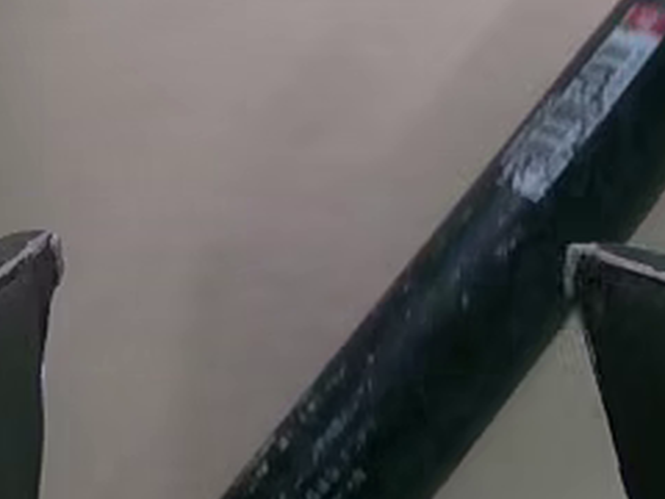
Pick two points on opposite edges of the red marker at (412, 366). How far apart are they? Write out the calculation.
Actual size ~ 1.7 cm
Opposite edges: (360, 327), (486, 423)
Size in pixels = sqrt((486 - 360)**2 + (423 - 327)**2) = 158 px
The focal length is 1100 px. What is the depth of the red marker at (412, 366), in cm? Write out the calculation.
Distance from the camera = focal length * actual size / size in pixels = 1100 * 1.7 / 158 = 11.8 cm
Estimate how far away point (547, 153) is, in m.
0.127
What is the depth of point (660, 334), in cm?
8.6
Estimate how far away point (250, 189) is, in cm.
13.9
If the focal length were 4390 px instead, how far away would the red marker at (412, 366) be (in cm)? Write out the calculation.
Distance from the camera = focal length * actual size / size in pixels = 4390 * 1.7 / 158 = 47.2 cm
